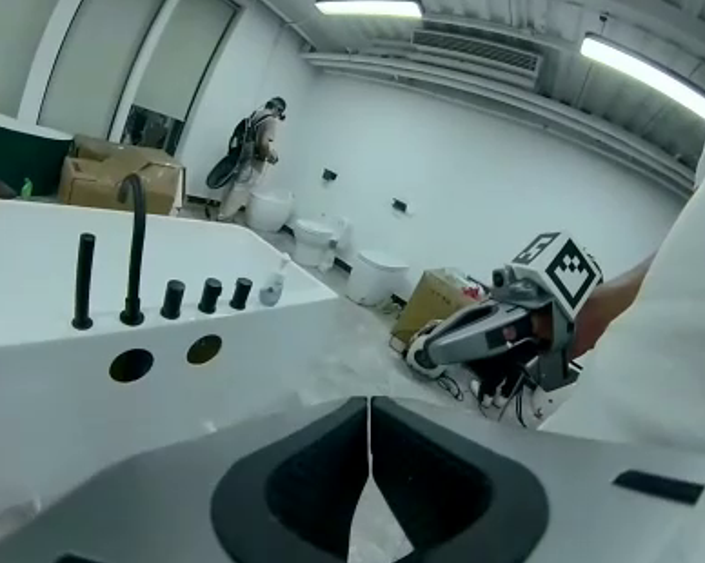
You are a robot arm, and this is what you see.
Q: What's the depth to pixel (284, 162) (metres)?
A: 3.94 metres
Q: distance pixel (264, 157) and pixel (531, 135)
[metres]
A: 3.07 metres
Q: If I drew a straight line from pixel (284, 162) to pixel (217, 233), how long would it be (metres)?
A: 3.15 metres
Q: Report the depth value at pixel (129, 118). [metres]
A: 2.36 metres
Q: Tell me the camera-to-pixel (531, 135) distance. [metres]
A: 2.32 metres
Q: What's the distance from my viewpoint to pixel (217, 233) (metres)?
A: 1.25 metres
